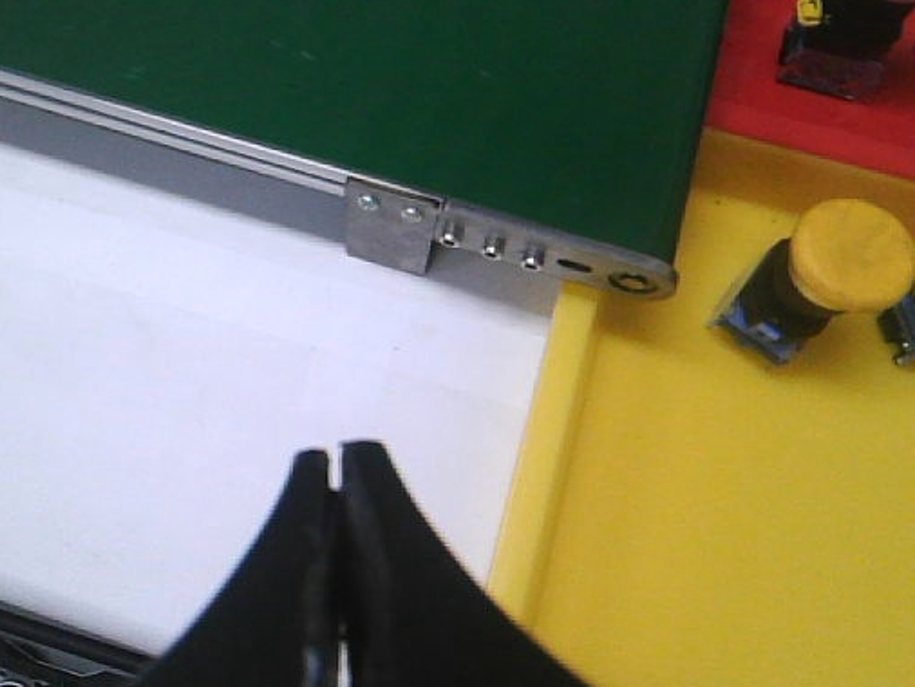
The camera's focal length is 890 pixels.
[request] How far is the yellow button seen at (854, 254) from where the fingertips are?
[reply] About 234 mm
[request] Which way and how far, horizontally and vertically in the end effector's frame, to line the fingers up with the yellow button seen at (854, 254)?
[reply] 160 mm right / 22 mm down
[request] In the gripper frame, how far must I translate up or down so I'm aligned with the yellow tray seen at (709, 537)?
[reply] 133 mm down
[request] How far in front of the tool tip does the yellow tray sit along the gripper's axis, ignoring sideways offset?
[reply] About 174 mm
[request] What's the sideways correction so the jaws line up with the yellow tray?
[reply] 132 mm right
